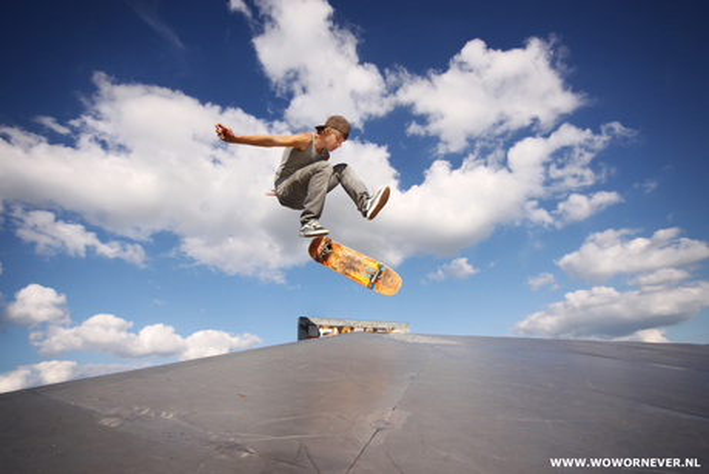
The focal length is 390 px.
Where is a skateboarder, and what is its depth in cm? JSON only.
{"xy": [312, 172], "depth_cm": 281.9}
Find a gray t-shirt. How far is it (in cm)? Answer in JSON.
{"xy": [298, 161], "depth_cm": 283.7}
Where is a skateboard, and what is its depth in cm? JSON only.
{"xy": [355, 266], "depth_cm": 354.2}
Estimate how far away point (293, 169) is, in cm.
290.3
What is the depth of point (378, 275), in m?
3.522
